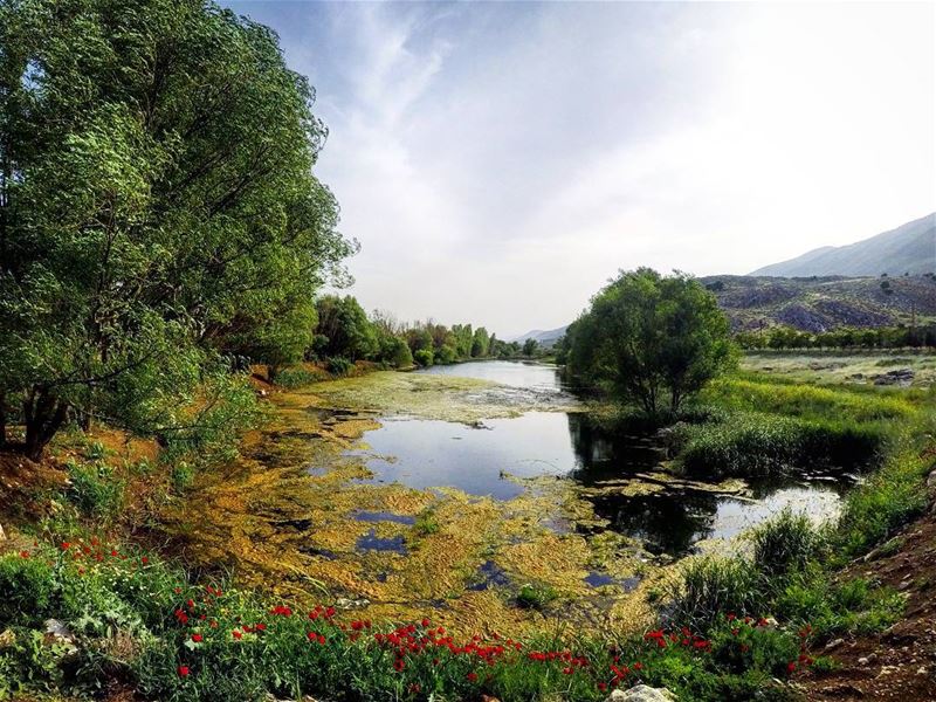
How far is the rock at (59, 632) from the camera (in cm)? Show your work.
Edge pixels: (44, 623), (74, 638)
True span ≈ 31.9 cm
Apparent span = sqrt((74 - 44)^2 + (638 - 623)^2) = 34 px
Focal length ≈ 460 px
Depth = focal length * true span / apparent span = 460 * 31.9 / 34 = 431.6 cm
